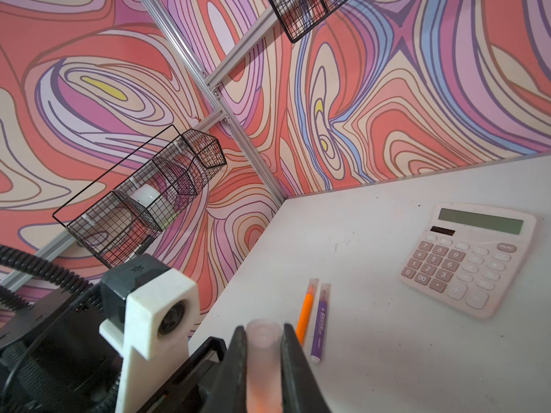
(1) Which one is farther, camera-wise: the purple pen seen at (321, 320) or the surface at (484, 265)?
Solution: purple pen seen at (321, 320)
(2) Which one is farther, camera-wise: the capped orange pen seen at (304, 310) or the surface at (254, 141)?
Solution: surface at (254, 141)
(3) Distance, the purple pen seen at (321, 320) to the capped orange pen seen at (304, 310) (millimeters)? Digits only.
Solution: 41
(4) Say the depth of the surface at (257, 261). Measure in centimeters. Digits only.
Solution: 67.9
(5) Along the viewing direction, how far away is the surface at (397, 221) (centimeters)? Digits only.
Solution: 49.4
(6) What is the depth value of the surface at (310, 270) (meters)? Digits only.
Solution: 0.530
